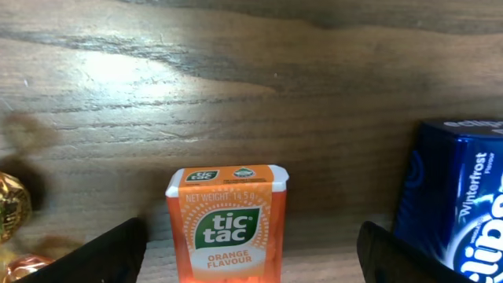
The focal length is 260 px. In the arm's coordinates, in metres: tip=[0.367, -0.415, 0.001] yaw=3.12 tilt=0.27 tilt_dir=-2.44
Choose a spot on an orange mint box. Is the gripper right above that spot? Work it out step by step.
Orange mint box: pixel (229, 229)
Spot straight below the gripper: (246, 236)
Error right in the picture ≈ -0.007 m
Error up in the picture ≈ 0.012 m
Picture right, in the arm's axes = (cos(yaw), sin(yaw)) = (cos(3.12), sin(3.12)) = (-1.000, 0.022)
Picture up, in the arm's axes = (-sin(yaw), cos(yaw)) = (-0.022, -1.000)
Move = error right × picture right + error up × picture up = -0.007 × (-1.000, 0.022) + 0.012 × (-0.022, -1.000) = (0.007, -0.012) m
Target = tip + move = (0.367, -0.415) + (0.007, -0.012) = (0.374, -0.427) m
Distance to move = √(0.007² + (-0.012)²) = 0.014 m
Lined up (within 0.02 m)? 0.014 < 0.02, so yes
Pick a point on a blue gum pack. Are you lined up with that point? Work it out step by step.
Blue gum pack: pixel (464, 205)
Spot straight below the gripper: (246, 236)
Error right in the picture ≈ 0.066 m
Error up in the picture ≈ 0.020 m
Picture right, in the arm's axes = (cos(yaw), sin(yaw)) = (cos(3.12), sin(3.12)) = (-1.000, 0.022)
Picture up, in the arm's axes = (-sin(yaw), cos(yaw)) = (-0.022, -1.000)
Move = error right × picture right + error up × picture up = 0.066 × (-1.000, 0.022) + 0.020 × (-0.022, -1.000) = (-0.066, -0.019) m
Target = tip + move = (0.367, -0.415) + (-0.066, -0.019) = (0.301, -0.434) m
Distance to move = √((-0.066)² + (-0.019)²) = 0.069 m
Lined up (within 0.02 m)? 0.069 ≥ 0.02, so no
